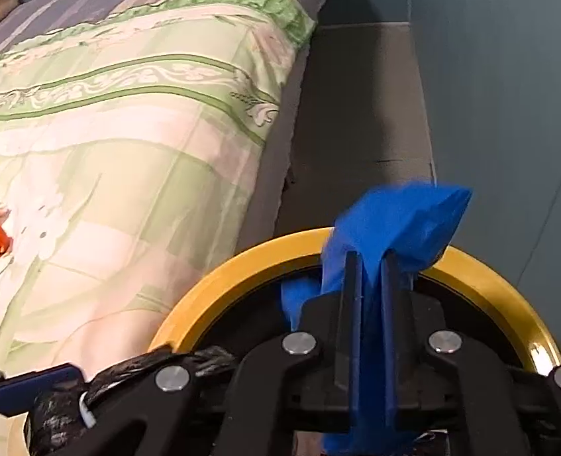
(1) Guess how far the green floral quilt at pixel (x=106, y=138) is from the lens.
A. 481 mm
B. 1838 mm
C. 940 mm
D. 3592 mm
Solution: A
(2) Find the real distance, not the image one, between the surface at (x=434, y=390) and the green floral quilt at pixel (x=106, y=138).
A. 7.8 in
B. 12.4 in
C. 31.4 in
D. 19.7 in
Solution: D
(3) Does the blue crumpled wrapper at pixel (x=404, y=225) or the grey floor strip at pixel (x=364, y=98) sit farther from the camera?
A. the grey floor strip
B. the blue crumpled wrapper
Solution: A
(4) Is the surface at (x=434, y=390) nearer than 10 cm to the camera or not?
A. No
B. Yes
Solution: B
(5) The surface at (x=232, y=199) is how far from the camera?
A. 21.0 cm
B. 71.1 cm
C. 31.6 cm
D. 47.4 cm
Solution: D
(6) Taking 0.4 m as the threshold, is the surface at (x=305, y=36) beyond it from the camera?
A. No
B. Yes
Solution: B
